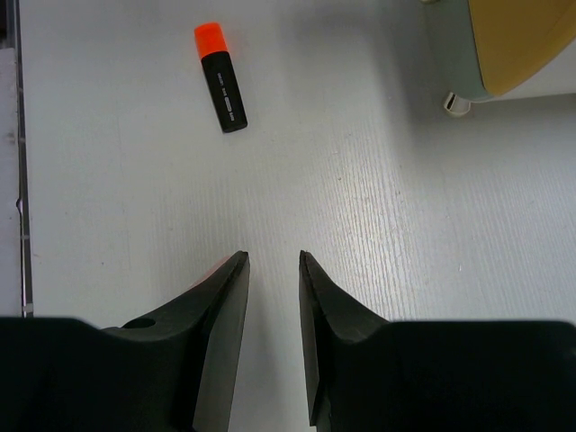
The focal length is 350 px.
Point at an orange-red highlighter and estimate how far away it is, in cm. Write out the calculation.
Location: (212, 51)
Endpoints: (207, 81), (234, 73)
Apparent size = sqrt((234 - 207)^2 + (81 - 73)^2) = 28 px
Physical size ≈ 2.6 cm
Depth = focal length * physical size / apparent size = 350 * 2.6 / 28 = 32.5 cm
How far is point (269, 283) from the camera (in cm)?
30.7
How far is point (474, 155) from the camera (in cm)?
31.4
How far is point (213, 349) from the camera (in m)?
0.082
